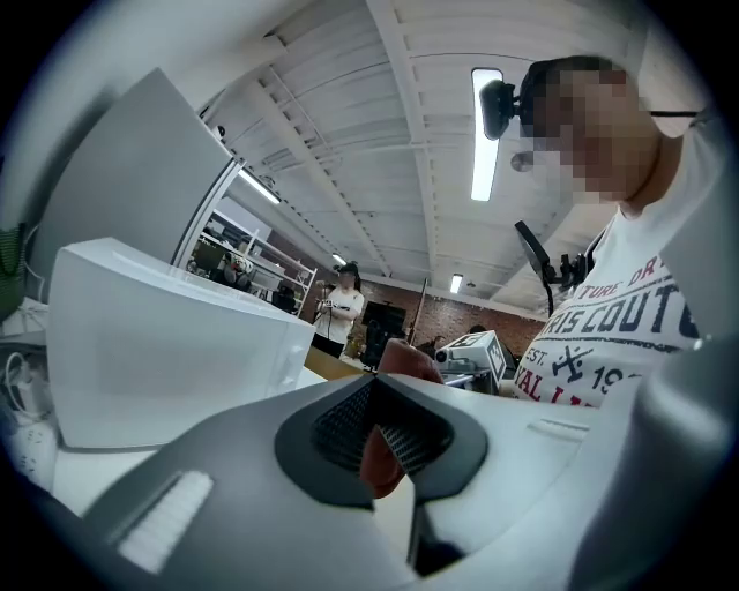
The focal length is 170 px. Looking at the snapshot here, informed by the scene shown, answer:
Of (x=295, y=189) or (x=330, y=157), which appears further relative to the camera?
(x=295, y=189)

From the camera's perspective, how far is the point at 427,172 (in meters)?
1.67

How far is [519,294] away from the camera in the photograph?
3.73 meters

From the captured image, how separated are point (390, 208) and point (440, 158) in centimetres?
124.8

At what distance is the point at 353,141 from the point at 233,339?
2.36m

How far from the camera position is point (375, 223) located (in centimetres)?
333.6

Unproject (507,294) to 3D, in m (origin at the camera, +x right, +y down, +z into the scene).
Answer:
(3.684, 0.078, 3.980)

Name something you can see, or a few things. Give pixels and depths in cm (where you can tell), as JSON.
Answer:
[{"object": "microwave", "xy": [161, 345]}, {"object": "cloth", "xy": [404, 358], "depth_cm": 13.8}]

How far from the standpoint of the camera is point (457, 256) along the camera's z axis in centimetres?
344.1

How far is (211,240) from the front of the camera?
7.143 ft

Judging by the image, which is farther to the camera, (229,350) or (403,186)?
(403,186)

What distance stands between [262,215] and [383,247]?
9.734 feet

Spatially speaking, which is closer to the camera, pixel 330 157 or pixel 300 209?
pixel 330 157

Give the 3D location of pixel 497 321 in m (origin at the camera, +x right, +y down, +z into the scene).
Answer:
(3.642, 0.849, 4.334)

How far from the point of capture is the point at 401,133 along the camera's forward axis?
1431 millimetres

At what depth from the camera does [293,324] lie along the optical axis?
0.35 m

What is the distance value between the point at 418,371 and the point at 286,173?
351.5 centimetres

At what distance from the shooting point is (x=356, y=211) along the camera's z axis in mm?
3153
